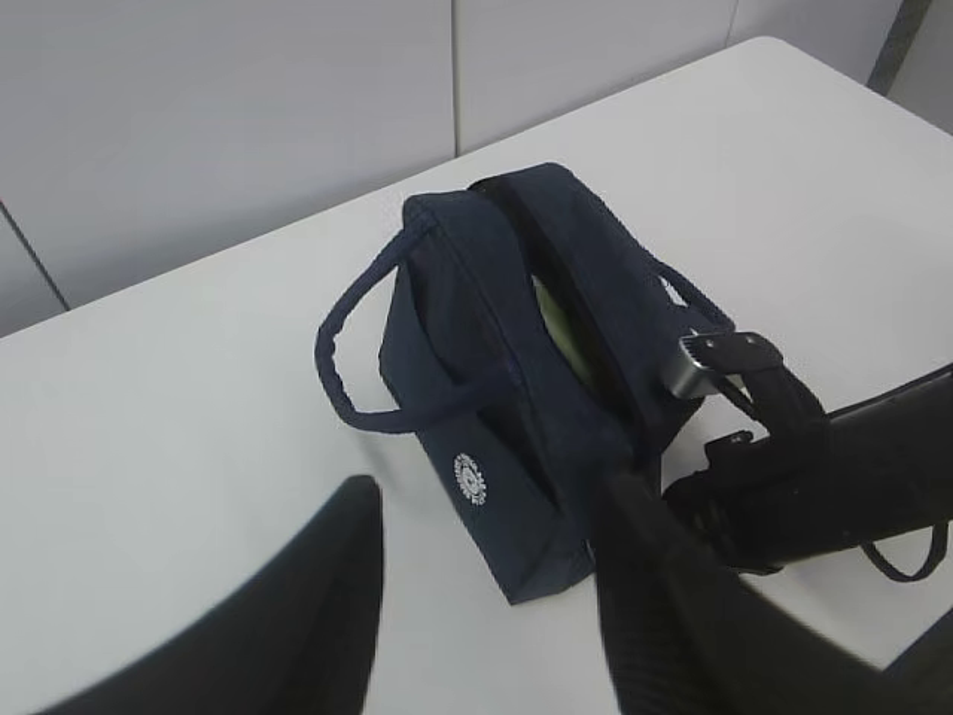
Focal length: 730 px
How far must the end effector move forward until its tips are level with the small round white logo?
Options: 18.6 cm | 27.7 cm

27.7 cm

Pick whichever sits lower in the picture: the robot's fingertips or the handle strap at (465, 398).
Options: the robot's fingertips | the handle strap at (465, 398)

the robot's fingertips

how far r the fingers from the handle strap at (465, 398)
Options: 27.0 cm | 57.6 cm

27.0 cm

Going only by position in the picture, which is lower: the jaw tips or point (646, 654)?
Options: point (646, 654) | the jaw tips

point (646, 654)

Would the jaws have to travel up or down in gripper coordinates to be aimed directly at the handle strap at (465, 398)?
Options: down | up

down

